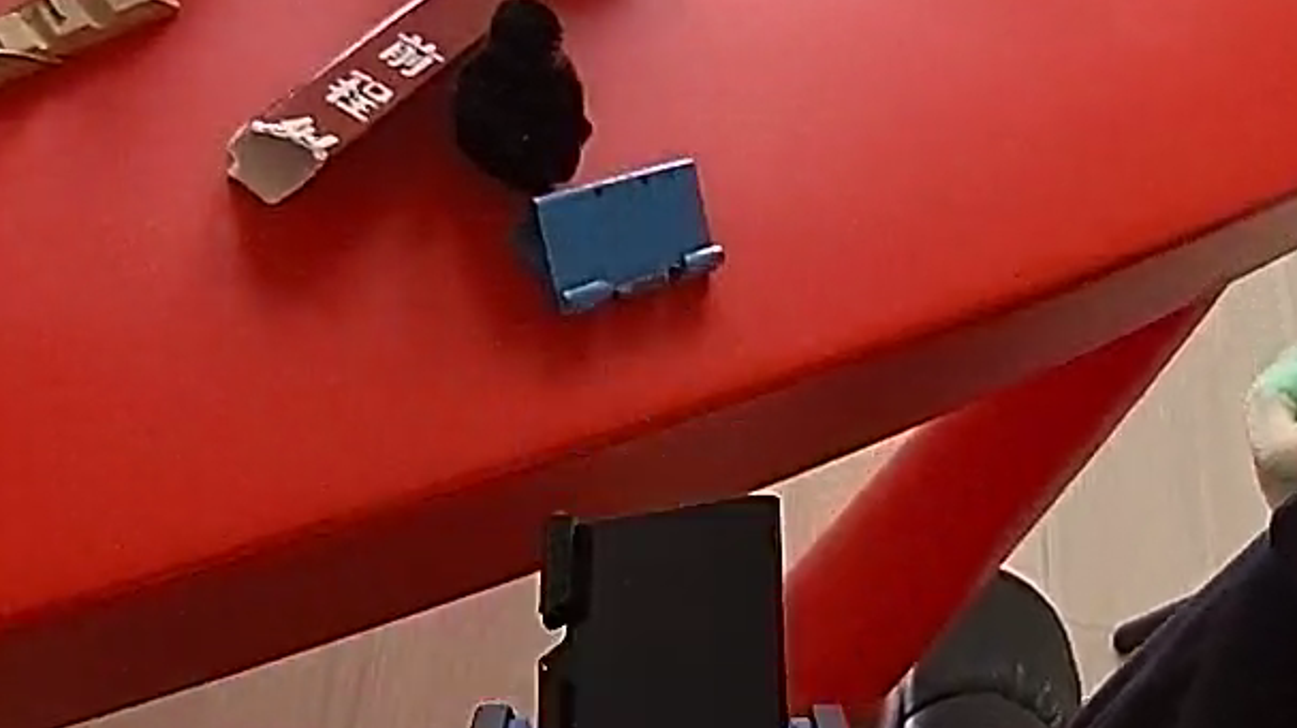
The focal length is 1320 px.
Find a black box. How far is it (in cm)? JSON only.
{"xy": [663, 707], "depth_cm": 12.4}
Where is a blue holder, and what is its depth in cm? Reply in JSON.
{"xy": [627, 240], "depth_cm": 22.2}
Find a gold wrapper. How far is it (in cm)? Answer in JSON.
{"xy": [26, 48], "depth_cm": 21.5}
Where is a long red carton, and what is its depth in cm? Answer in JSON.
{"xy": [413, 54], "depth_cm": 22.4}
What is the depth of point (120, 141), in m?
0.217
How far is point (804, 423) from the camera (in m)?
0.245
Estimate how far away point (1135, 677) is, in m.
0.424
